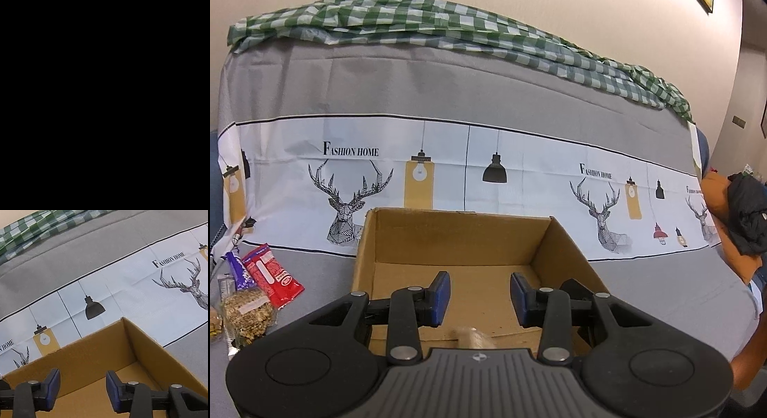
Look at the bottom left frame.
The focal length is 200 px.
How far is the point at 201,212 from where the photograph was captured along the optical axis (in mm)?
646

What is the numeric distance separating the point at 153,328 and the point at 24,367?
0.339 meters

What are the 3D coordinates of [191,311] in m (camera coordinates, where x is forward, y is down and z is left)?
(0.508, -0.009, -0.244)

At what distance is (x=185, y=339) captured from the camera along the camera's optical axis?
1.437 feet

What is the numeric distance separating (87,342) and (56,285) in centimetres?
27.8

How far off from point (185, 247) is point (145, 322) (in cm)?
31.0

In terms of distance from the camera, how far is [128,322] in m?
0.341

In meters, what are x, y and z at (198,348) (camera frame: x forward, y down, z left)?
(0.393, 0.071, -0.212)

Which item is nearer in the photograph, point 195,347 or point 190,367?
point 190,367

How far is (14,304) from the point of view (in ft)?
1.801

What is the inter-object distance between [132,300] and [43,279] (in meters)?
0.274

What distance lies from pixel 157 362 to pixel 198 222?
63.2cm

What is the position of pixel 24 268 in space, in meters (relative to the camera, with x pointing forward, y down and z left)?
(0.553, -0.143, 0.240)

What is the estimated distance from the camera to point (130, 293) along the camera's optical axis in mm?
574

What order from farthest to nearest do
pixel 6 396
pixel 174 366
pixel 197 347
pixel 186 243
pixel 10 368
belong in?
pixel 186 243
pixel 10 368
pixel 197 347
pixel 174 366
pixel 6 396

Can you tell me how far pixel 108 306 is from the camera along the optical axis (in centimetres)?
57.0

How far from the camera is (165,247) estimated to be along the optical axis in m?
0.605

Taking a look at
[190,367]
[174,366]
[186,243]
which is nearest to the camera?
[174,366]

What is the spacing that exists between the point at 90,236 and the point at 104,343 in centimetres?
38.3

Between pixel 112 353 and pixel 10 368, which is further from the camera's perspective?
pixel 10 368

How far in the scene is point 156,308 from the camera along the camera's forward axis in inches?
21.47

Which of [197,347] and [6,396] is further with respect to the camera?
[197,347]

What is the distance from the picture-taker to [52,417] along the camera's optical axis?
0.331m
